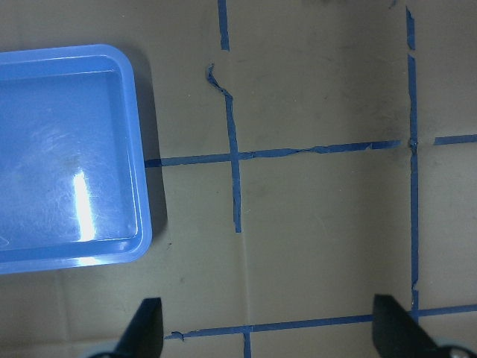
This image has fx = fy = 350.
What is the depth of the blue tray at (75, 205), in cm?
41.3
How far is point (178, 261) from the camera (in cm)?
46.4
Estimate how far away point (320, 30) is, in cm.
43.4
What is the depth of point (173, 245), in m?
0.461
